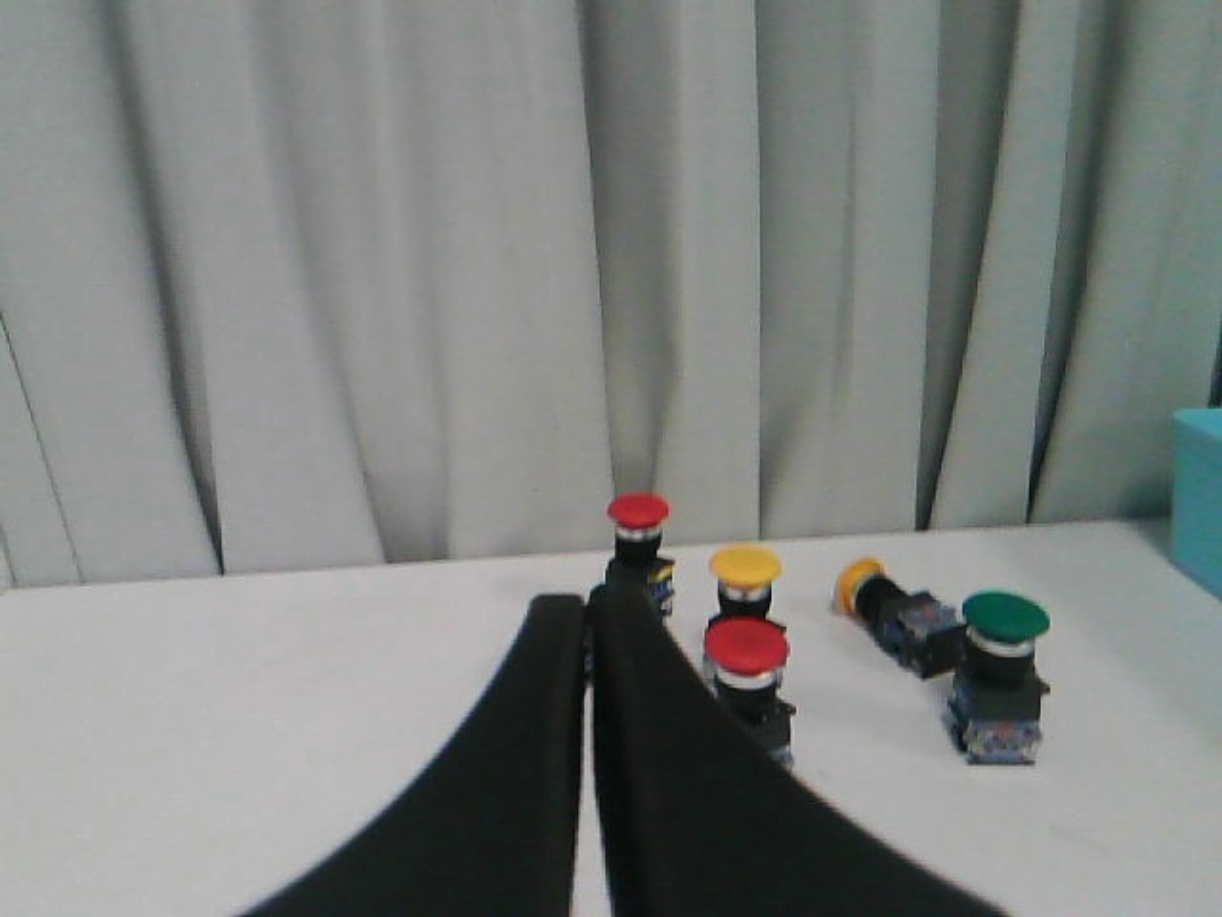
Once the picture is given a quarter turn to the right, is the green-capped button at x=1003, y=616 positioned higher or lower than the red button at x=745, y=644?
lower

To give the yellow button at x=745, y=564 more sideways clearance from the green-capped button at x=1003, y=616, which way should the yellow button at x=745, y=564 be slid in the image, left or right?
left

